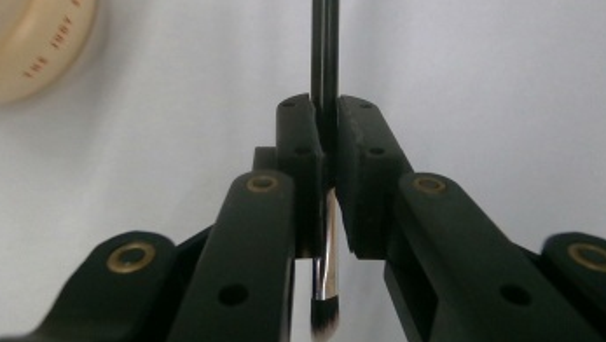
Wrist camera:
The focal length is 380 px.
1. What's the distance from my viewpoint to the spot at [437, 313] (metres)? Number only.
0.063
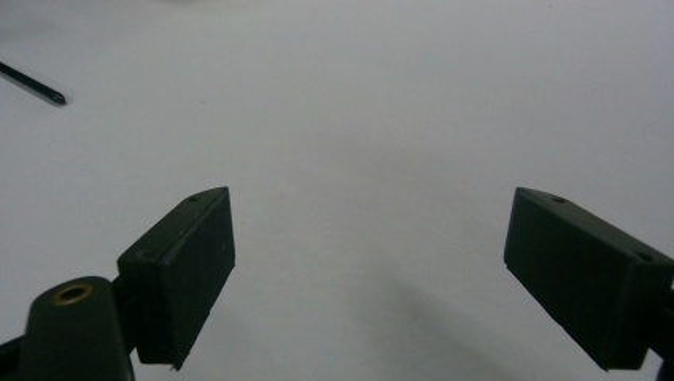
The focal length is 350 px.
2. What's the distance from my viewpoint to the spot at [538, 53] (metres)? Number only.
0.224
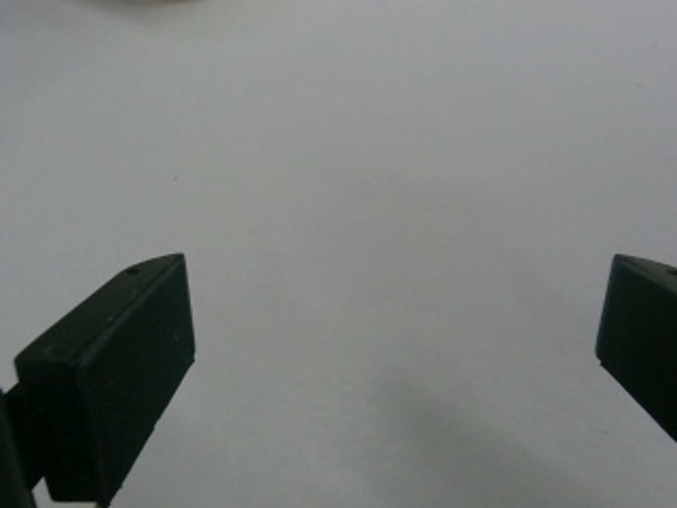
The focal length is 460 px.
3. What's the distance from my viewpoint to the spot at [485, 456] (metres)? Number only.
0.138
